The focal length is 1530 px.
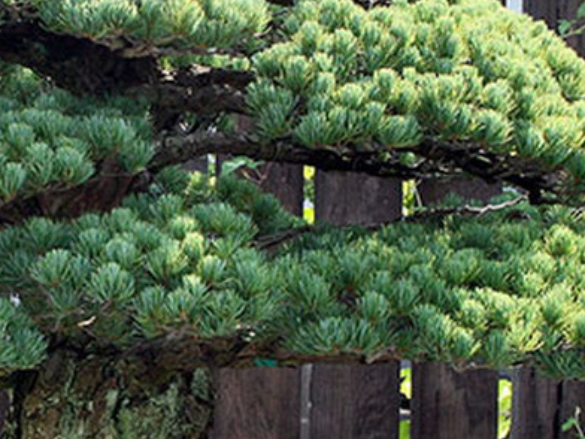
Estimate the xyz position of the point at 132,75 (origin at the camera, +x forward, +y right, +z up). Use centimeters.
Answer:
(154, -16, 15)

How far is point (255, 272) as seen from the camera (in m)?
1.24

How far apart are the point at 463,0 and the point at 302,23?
0.22m

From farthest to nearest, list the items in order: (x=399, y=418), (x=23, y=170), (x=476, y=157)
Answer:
1. (x=399, y=418)
2. (x=476, y=157)
3. (x=23, y=170)

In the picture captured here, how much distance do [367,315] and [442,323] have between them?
0.06 meters

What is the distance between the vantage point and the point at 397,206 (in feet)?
7.64

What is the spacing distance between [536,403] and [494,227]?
938 millimetres

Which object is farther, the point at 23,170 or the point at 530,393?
the point at 530,393

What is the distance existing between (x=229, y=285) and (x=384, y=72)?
0.83ft

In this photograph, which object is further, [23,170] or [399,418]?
[399,418]

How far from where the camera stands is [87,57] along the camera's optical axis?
4.95 ft

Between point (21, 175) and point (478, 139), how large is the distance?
42 centimetres

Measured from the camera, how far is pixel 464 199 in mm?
2300

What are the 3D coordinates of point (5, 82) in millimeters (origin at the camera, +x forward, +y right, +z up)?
(1422, -270, 129)

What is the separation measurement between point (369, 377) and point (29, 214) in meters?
0.96

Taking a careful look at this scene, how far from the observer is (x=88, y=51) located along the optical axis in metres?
1.50

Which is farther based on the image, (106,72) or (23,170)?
(106,72)

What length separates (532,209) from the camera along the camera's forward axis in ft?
5.23

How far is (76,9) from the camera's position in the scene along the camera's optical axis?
4.14ft

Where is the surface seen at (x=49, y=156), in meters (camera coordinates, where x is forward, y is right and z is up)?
(1.25, -0.20, 0.05)

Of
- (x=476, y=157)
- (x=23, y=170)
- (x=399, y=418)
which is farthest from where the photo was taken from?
(x=399, y=418)

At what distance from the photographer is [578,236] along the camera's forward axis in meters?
1.49

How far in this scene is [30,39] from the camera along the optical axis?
1481mm
